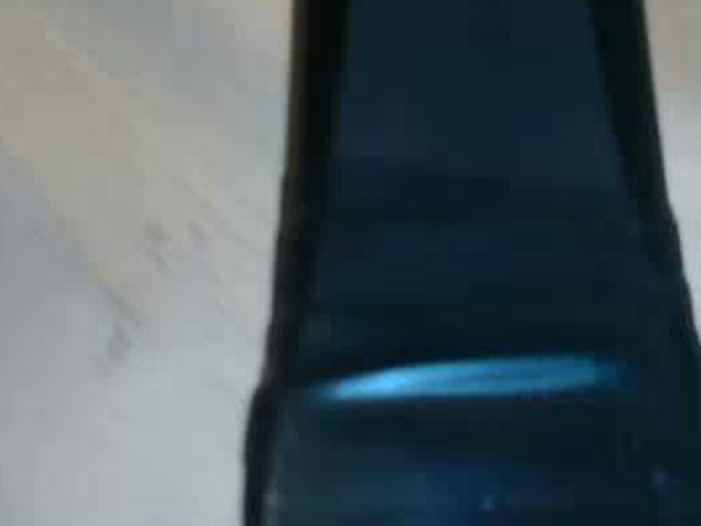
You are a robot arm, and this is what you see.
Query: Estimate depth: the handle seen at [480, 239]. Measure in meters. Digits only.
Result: 0.094
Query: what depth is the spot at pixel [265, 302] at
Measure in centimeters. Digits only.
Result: 29.3
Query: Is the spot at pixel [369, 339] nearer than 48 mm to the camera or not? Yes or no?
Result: No
